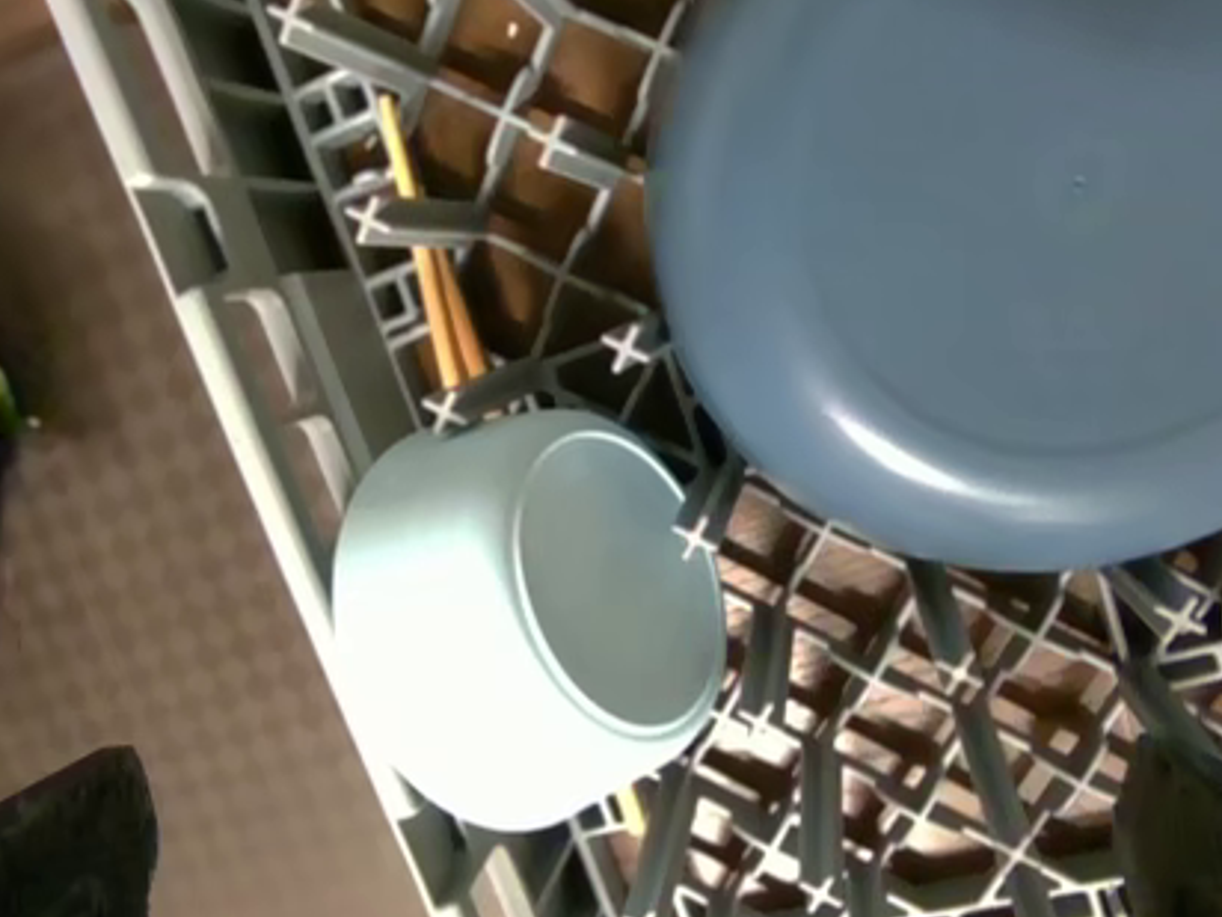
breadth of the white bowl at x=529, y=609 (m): 0.10
